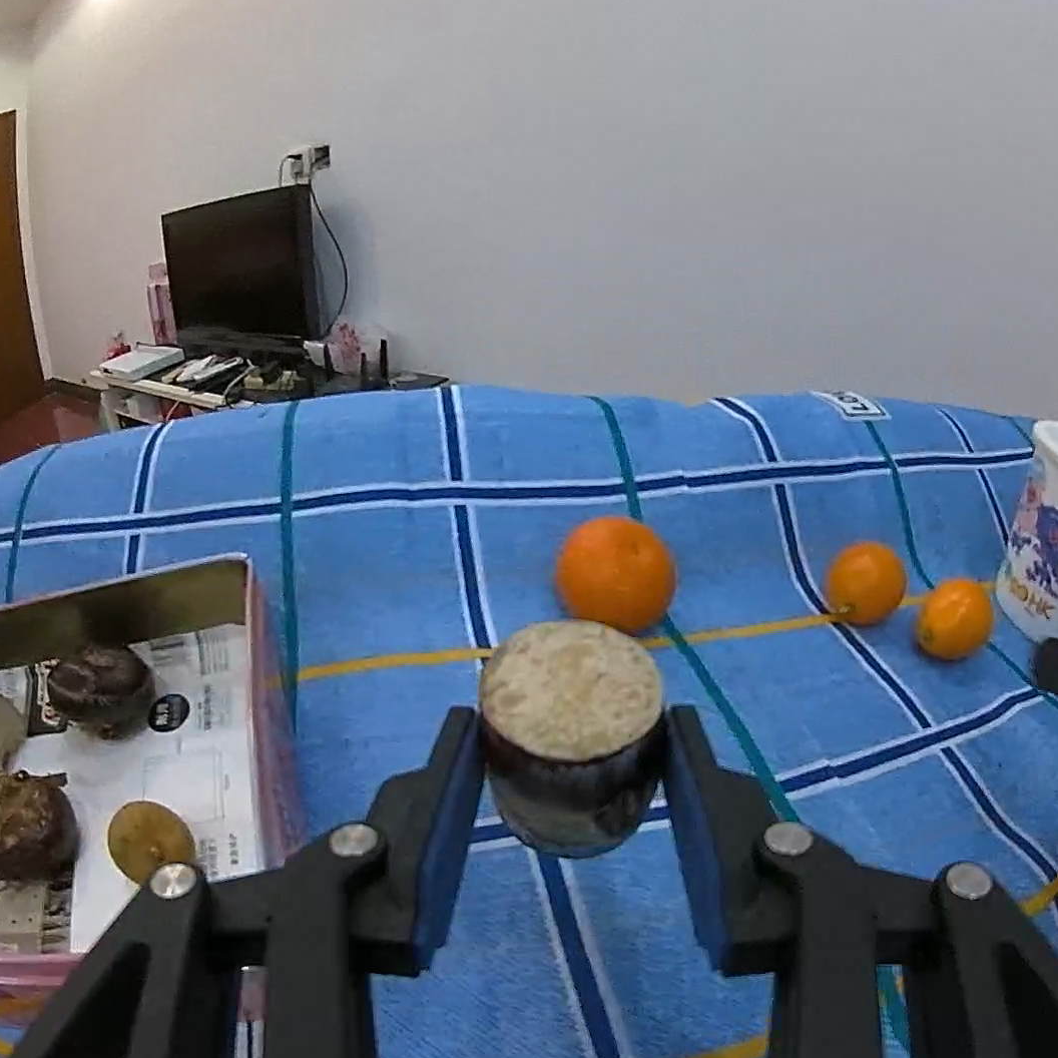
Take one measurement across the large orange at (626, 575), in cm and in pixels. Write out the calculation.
Physical size ≈ 4.9 cm
Endpoints: (558, 554), (675, 590)
Size in pixels = √((675 - 558)² + (590 - 554)²) = 122 px
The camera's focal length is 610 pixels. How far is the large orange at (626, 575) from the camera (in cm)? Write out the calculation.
Depth = focal length · physical size / size in pixels = 610 · 4.9 / 122 = 24.5 cm
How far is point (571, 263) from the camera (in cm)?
121.7
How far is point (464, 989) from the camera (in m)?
0.13
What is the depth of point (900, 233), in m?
0.89
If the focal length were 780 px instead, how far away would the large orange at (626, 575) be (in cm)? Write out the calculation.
Depth = focal length · physical size / size in pixels = 780 · 4.9 / 122 = 31.3 cm
